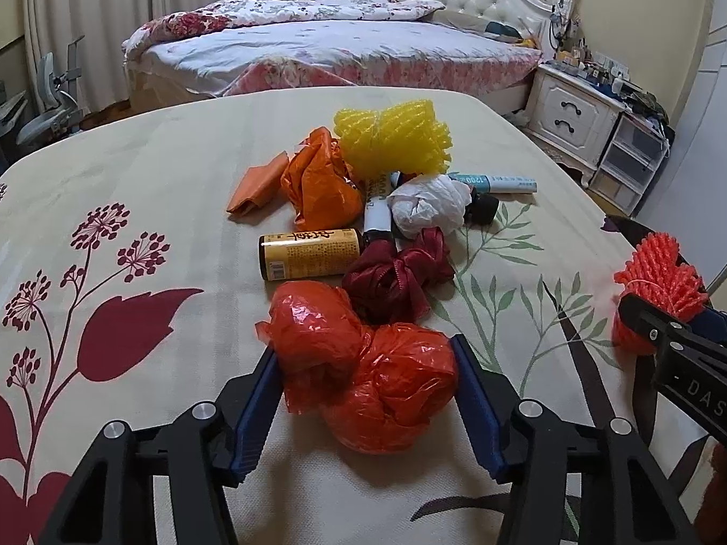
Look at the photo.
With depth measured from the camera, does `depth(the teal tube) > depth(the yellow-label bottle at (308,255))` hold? Yes.
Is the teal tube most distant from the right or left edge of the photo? Left.
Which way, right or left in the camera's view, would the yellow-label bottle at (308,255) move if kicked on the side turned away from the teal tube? Right.
